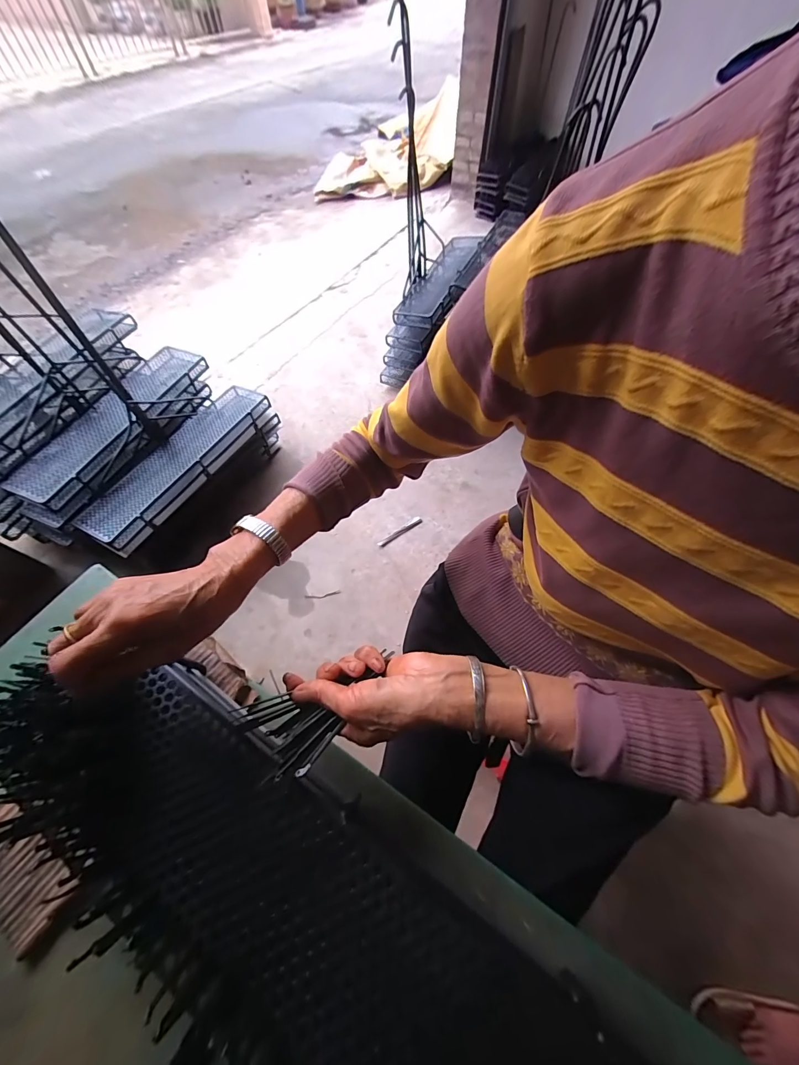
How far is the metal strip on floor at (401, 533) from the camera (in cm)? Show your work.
Edges: (377, 547), (421, 518)
Actual span ≈ 17.3 cm
Span in the image = √((421 − 377)² + (547 − 518)²) = 53 px
Focal length ≈ 360 px
Depth = focal length × actual span ÷ span in the image = 360 × 17.3 ÷ 53 = 117.5 cm
